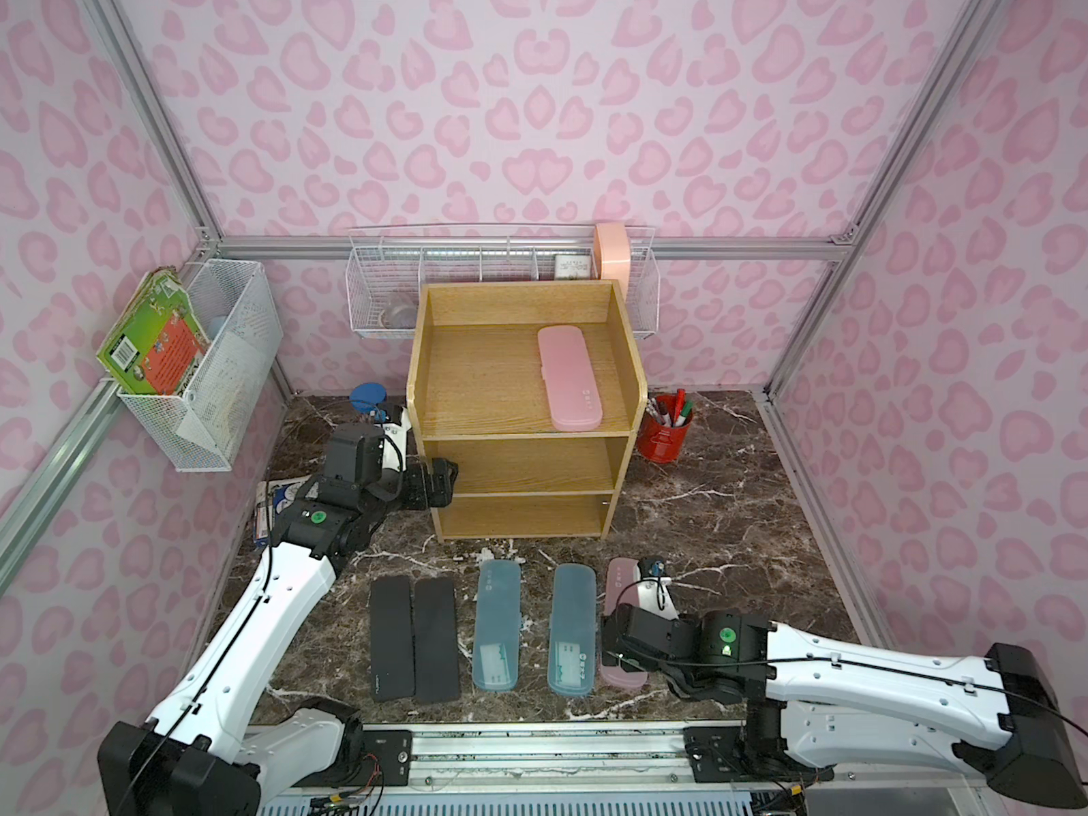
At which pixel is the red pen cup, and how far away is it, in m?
(660, 437), 1.058 m
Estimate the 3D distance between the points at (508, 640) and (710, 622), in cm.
39.4
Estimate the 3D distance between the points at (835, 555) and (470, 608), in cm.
70.5
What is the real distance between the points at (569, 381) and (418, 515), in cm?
43.6
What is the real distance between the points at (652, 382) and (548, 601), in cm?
62.9
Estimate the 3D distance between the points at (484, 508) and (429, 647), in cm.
27.4
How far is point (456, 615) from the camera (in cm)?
88.7
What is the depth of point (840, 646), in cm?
49.2
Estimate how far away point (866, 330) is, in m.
0.974
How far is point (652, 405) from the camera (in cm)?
99.5
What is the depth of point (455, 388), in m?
0.796
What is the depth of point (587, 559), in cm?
95.8
